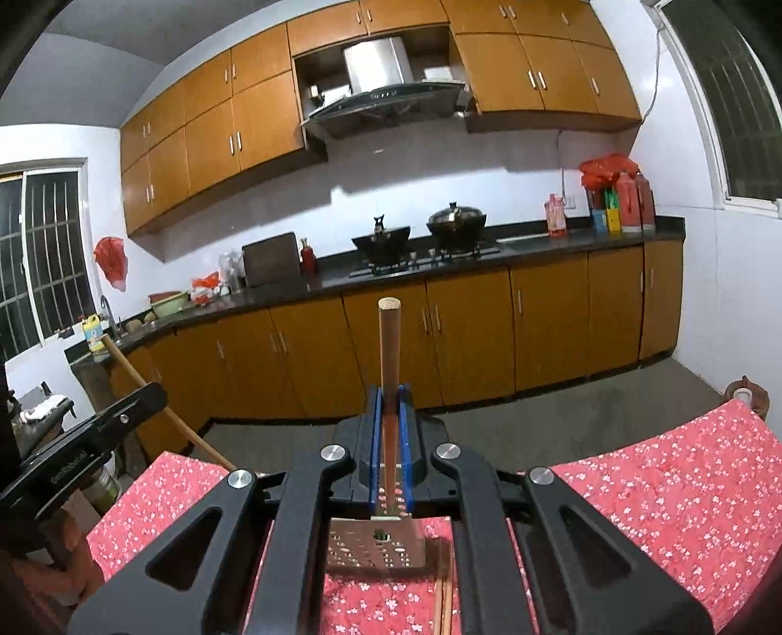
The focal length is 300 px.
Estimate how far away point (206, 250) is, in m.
1.972
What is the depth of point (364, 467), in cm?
7.4
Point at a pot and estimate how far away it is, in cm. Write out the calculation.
Pixel: (457, 228)
Edges: (428, 221), (482, 236)
Size in the image = √((482 - 428)² + (236 - 221)²) = 56 px
Physical size ≈ 28.7 cm
Distance = focal length × physical size / size in the image = 300 × 28.7 / 56 = 153.8 cm
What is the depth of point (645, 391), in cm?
113.3
